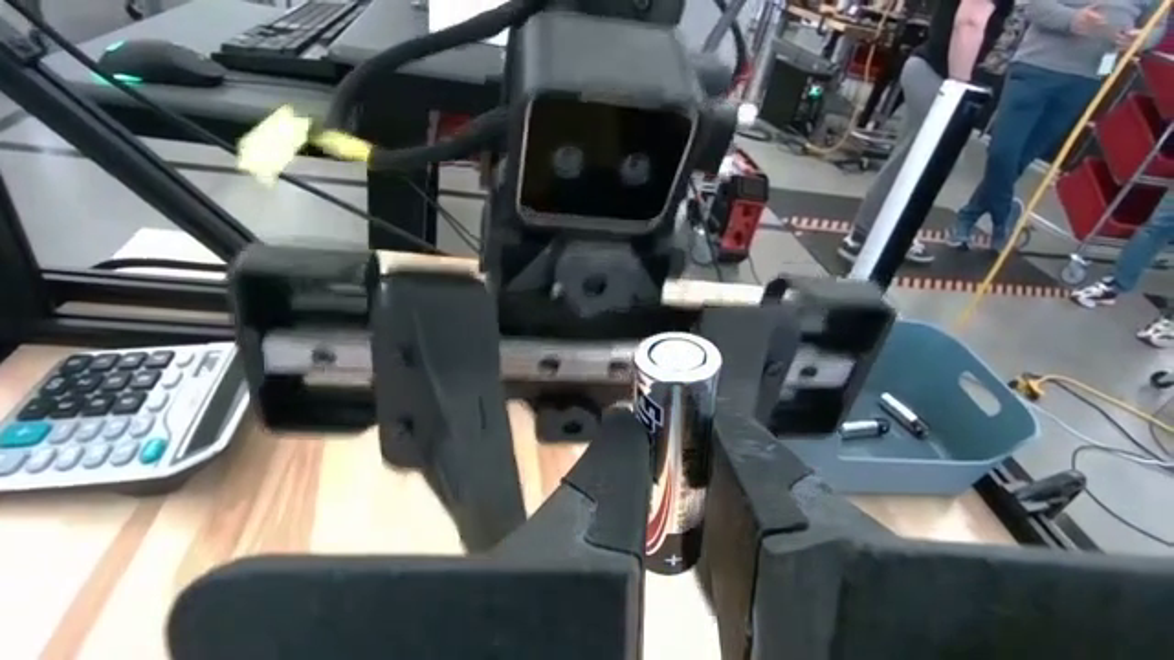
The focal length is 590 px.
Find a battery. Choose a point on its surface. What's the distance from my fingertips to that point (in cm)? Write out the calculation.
Where the fingertips would meet: pixel (654, 434), depth ~ 10.9 cm
Battery: pixel (679, 358), depth ~ 9.7 cm
Forward = object depth - fingertip depth = 9.7 - 10.9 = -1.2 cm
Right of the fingertips ~ 0.3 cm
Down from the fingertips ~ -1.4 cm
Total distance = sqrt(forward**2 + right**2 + down**2) = sqrt((-1.2)**2 + 0.3**2 + (-1.4)**2) = 1.9 cm
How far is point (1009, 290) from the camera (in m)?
3.03
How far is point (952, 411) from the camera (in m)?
0.50
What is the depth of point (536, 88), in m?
0.13
